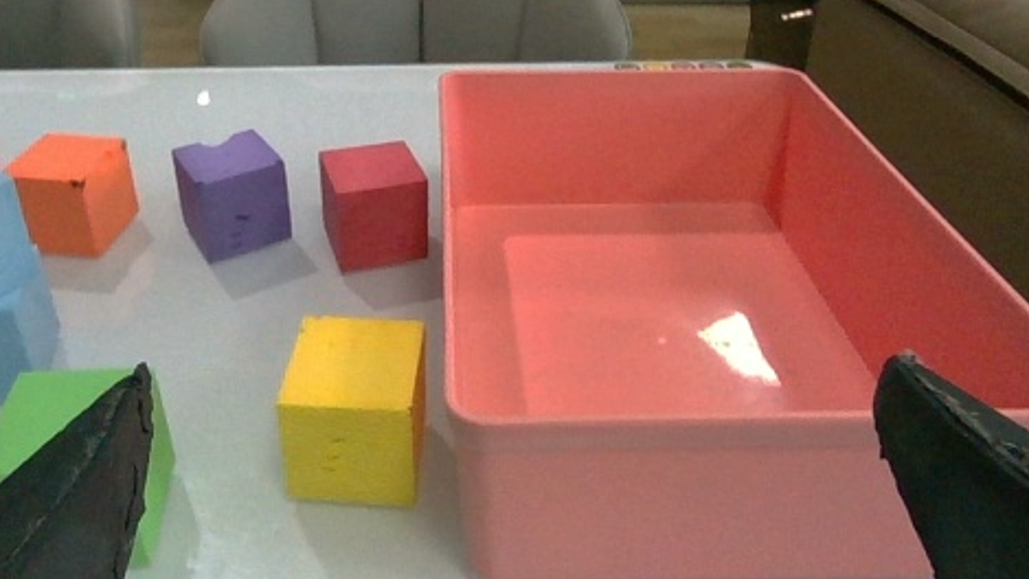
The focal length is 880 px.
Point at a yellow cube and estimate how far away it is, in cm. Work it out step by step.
Pixel: (356, 406)
Opposite edges: (345, 502), (355, 318)
Apparent size = sqrt((355 - 345)**2 + (502 - 318)**2) = 184 px
True size ~ 8.5 cm
Depth = focal length * true size / apparent size = 880 * 8.5 / 184 = 40.7 cm
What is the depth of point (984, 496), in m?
0.082
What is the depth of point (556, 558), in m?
0.356
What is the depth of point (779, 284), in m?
0.548
